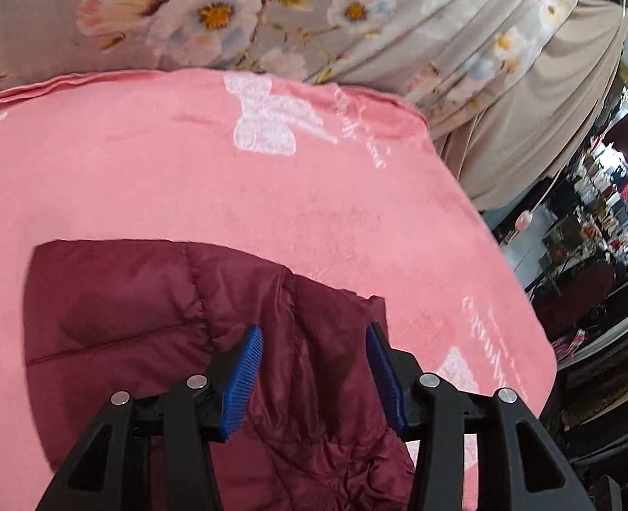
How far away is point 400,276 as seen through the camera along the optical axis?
0.368 meters

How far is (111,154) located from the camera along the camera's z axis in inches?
10.90

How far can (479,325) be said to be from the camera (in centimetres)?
39.0

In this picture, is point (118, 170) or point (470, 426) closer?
point (470, 426)

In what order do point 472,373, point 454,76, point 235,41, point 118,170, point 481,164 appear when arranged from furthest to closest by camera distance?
point 481,164 > point 454,76 > point 235,41 > point 472,373 > point 118,170

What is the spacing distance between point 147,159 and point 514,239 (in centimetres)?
347.9

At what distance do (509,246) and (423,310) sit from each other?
115.31 inches

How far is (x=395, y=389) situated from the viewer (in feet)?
0.251

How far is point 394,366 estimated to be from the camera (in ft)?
0.286

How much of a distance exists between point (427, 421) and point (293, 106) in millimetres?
587

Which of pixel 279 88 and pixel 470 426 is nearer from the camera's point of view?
pixel 470 426

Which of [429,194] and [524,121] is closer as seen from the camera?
[429,194]

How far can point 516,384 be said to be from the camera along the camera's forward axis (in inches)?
14.07

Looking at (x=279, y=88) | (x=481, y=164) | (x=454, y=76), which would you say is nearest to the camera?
(x=279, y=88)

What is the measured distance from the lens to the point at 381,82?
0.627 m

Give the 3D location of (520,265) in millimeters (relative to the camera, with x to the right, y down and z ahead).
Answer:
(2264, 110, 2370)

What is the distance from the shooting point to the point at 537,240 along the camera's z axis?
3049 mm

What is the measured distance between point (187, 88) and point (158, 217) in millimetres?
310

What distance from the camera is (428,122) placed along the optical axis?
74.9 centimetres

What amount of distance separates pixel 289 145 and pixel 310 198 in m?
0.118

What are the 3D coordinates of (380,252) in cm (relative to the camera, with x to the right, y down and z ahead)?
(9.5, -0.4, 37.9)

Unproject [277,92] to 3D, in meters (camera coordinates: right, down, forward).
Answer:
(-0.079, -0.348, 0.507)

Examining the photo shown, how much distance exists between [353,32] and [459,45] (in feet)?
1.095
